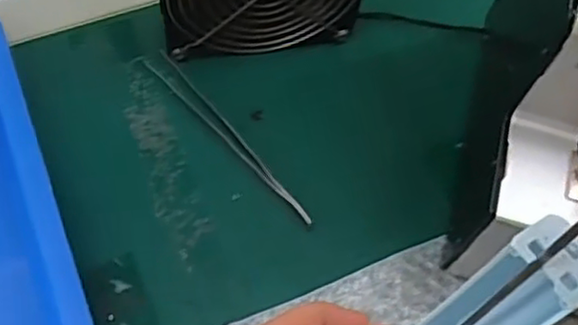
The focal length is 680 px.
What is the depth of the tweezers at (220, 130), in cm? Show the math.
Edge pixels: (139, 57), (312, 222)
Real size across the view ≈ 14.0 cm
Apparent size = √((312 - 139)² + (222 - 57)²) = 239 px
Distance = focal length × real size / apparent size = 680 × 14.0 / 239 = 39.8 cm
